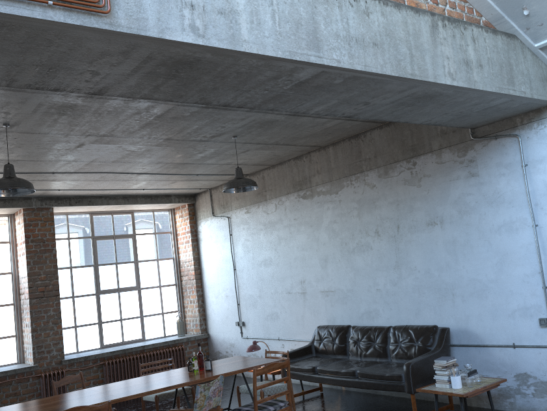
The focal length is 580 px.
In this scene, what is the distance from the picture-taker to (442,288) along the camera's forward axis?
7.58m

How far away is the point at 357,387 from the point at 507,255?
2.55 meters

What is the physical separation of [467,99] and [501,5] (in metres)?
0.98

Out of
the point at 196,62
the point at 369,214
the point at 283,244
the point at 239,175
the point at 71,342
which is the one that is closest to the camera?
the point at 196,62

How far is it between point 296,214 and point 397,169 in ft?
7.86

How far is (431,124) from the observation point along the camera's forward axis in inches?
259

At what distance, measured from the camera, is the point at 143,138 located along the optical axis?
7558 millimetres

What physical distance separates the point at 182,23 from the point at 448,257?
5181 mm

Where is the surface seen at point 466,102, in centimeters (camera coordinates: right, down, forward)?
(195, -104, 581)

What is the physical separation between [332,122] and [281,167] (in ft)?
8.33

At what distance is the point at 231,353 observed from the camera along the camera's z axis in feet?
38.8

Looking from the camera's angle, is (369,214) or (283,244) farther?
(283,244)

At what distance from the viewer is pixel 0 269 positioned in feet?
36.5

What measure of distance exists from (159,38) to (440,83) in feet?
8.74

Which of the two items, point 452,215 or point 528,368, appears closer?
point 528,368

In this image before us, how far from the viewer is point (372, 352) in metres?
8.04

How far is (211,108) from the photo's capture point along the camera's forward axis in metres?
6.60

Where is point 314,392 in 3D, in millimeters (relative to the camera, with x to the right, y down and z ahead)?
(654, 2982, 9210)

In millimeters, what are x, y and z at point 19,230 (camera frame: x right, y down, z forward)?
(-4827, 483, 11018)

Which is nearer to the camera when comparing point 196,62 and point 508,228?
point 196,62

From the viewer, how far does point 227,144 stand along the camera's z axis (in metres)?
8.45

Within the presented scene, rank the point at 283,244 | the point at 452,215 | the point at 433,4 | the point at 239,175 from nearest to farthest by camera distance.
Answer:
the point at 433,4, the point at 452,215, the point at 239,175, the point at 283,244

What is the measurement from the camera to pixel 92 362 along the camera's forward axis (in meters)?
11.1
